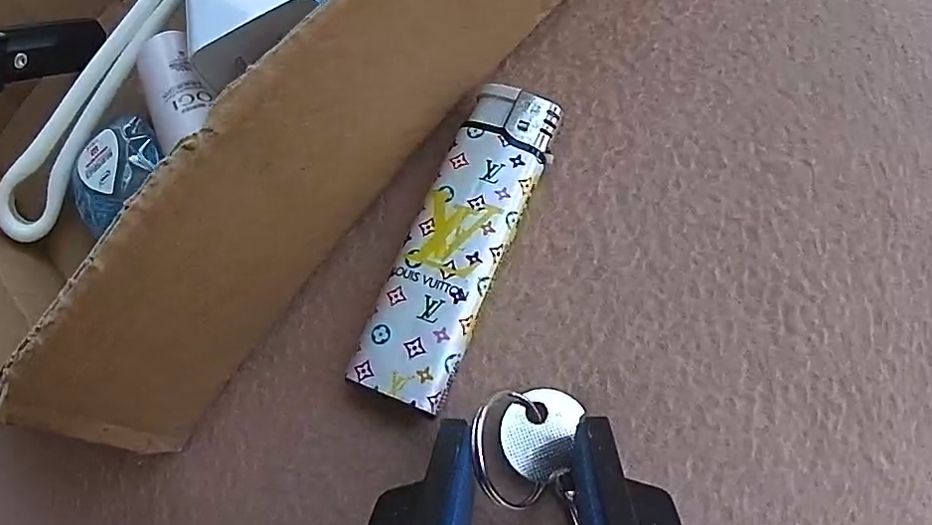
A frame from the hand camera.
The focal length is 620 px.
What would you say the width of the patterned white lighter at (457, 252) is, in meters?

0.022 meters

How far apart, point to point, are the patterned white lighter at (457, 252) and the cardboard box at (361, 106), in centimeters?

3.8 centimeters

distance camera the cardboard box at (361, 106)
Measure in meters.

0.114 meters

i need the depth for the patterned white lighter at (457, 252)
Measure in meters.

0.134 meters

